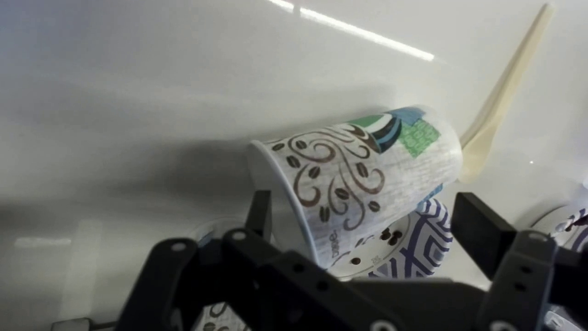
ok so the spot at pixel (x=153, y=153) and the spot at pixel (x=368, y=102), which one is further away from the camera in this shot
Answer in a sentence.
Answer:
When the spot at pixel (x=153, y=153) and the spot at pixel (x=368, y=102) are compared by camera distance, the farther is the spot at pixel (x=368, y=102).
Is the gap between the camera and the spot at pixel (x=68, y=265) smaller than 50 cm?
Answer:
yes
Order the spot at pixel (x=336, y=194) and the spot at pixel (x=497, y=223) by distance to the camera: which is closest? Answer in a sentence.
Answer:
The nearer to the camera, of the spot at pixel (x=336, y=194) and the spot at pixel (x=497, y=223), is the spot at pixel (x=497, y=223).
Along the viewing direction, how far away is the spot at pixel (x=111, y=196)? Answer in a sentence.
Answer:
The spot at pixel (x=111, y=196) lies at roughly 20.3 cm from the camera.
